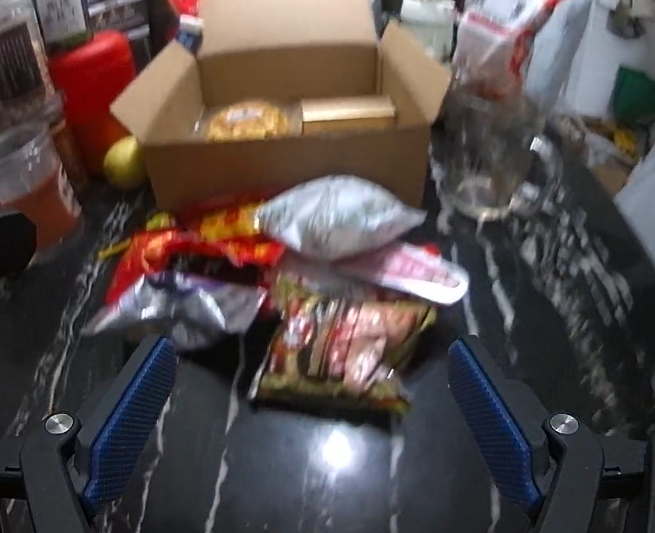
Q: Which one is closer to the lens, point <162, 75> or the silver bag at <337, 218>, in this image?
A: The silver bag at <337, 218>.
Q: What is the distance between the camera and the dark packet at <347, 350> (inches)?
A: 8.7 inches.
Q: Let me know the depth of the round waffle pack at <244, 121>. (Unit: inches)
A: 16.6 inches.
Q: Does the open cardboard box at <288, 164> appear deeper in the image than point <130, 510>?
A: Yes.
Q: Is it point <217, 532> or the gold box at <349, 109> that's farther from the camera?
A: The gold box at <349, 109>.
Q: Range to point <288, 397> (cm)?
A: 22.3 centimeters.
